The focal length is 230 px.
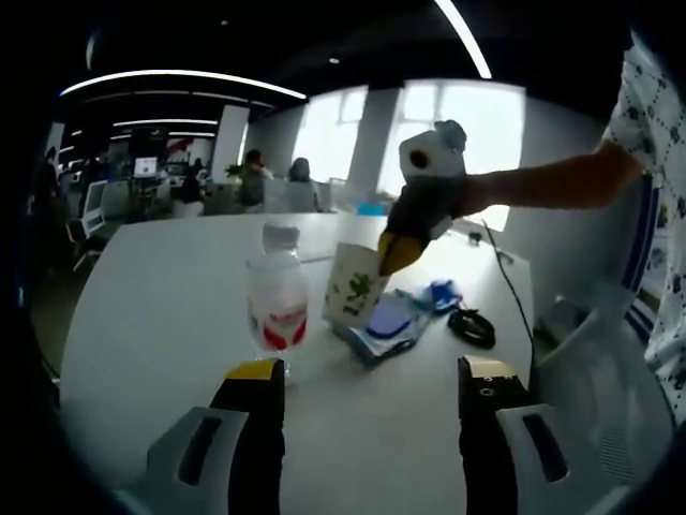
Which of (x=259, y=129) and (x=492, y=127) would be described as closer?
(x=492, y=127)

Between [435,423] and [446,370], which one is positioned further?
[446,370]

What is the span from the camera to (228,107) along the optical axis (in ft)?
12.090

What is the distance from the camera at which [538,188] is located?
10.06 inches

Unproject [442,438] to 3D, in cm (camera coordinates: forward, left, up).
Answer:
(18.5, -8.4, -19.1)

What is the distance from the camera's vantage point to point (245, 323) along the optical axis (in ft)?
0.985

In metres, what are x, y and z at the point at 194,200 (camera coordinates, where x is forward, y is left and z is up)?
(1.854, 1.837, 0.684)

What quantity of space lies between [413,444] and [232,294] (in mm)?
367

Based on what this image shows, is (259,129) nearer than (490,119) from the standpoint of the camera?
No

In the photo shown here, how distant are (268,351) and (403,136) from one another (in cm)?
311.1

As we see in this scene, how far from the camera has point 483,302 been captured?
0.567 meters

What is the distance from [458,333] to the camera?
399 mm

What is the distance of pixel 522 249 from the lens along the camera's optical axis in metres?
1.931

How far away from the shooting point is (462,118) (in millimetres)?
2130

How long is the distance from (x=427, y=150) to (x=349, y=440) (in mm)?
314

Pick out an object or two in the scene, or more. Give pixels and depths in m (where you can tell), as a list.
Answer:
- paper cup (355, 284): 0.224 m
- red-labelled water bottle (278, 302)
- lit computer monitor (146, 167)

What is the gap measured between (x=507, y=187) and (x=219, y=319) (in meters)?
0.475

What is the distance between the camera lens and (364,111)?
291.6 cm
